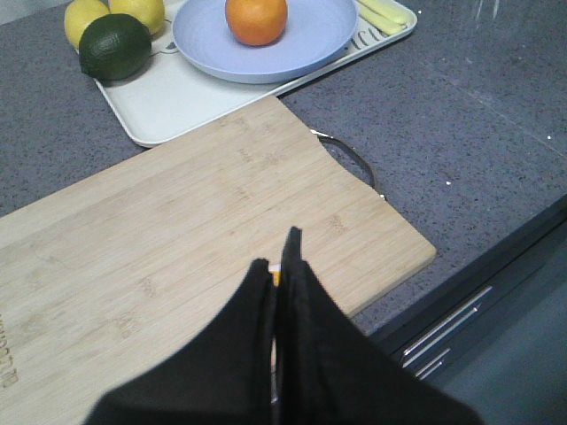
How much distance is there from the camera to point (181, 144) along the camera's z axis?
424 mm

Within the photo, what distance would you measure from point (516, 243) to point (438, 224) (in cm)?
8.0

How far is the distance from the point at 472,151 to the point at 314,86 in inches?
7.18

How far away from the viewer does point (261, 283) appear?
0.351 ft

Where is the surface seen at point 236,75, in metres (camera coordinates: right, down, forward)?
(-0.052, -0.127, 0.470)

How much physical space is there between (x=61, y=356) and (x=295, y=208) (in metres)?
0.20

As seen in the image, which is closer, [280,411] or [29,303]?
[280,411]

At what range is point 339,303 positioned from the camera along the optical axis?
0.32m

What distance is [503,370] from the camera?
1.00 meters

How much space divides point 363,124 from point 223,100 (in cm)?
15.6

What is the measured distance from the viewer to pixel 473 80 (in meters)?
0.48

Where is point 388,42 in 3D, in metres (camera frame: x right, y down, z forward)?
(0.125, -0.181, 0.524)

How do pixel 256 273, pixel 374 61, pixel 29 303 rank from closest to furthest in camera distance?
pixel 256 273 → pixel 29 303 → pixel 374 61

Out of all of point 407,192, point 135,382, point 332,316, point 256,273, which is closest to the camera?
point 135,382

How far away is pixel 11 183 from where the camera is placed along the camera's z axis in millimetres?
427

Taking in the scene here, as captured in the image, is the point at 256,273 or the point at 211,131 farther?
the point at 211,131

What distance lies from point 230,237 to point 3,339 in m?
0.17

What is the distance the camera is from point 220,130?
43.3cm

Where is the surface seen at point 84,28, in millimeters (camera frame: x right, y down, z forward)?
(-230, -189, 506)

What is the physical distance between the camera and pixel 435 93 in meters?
0.47

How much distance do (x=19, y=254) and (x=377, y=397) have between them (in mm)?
374

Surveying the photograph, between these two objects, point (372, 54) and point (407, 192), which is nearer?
point (407, 192)

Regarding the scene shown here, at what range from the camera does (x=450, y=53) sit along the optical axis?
0.51m
